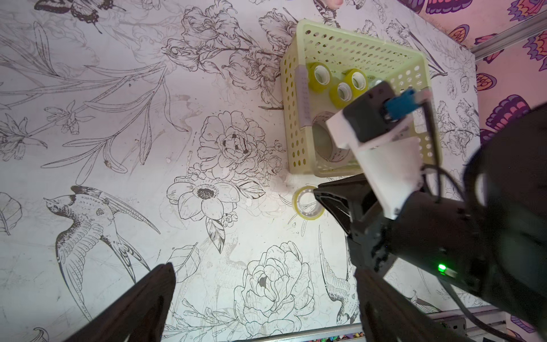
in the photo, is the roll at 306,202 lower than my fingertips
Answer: no
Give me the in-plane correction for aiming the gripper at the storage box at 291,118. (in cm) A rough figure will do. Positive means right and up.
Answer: 4, 2
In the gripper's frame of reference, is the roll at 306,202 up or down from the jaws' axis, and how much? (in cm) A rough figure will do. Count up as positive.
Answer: -11
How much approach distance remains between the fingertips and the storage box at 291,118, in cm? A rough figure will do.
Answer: 24
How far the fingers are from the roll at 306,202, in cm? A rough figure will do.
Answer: 24
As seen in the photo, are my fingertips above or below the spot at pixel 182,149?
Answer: below
